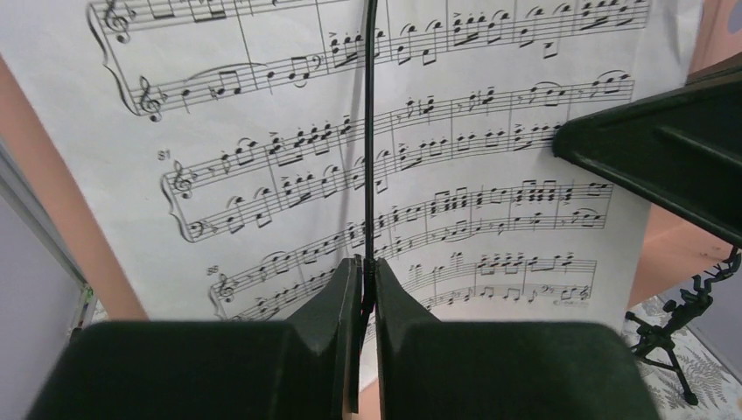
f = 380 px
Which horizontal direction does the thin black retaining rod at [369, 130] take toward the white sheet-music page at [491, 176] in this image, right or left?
right
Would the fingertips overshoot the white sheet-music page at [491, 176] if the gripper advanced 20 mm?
no
